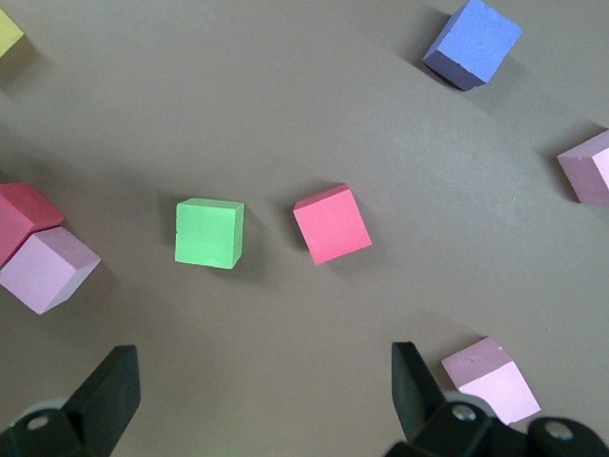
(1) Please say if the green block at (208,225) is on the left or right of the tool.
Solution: Left.
